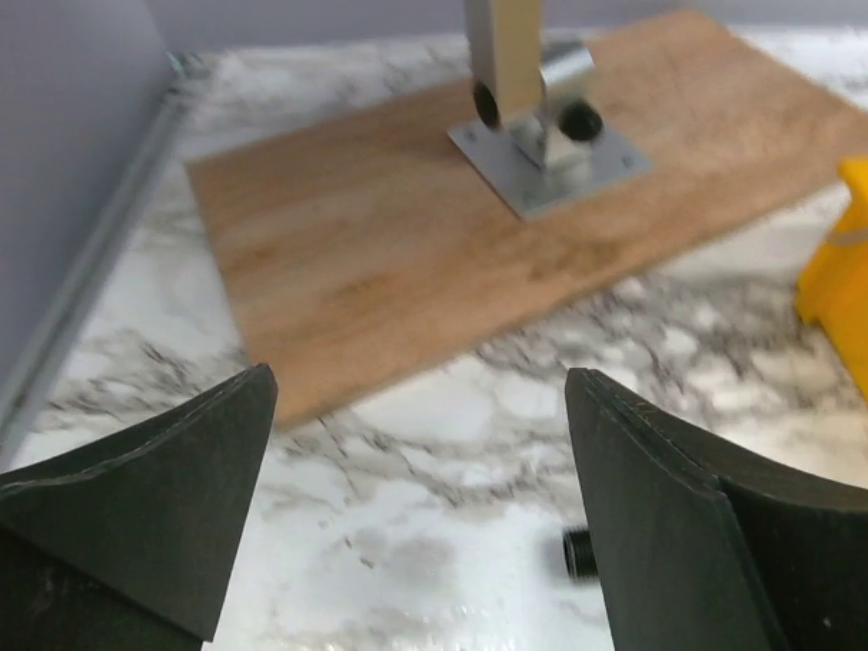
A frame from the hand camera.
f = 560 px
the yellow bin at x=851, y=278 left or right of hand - Right.
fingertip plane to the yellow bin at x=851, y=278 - 3.9in.
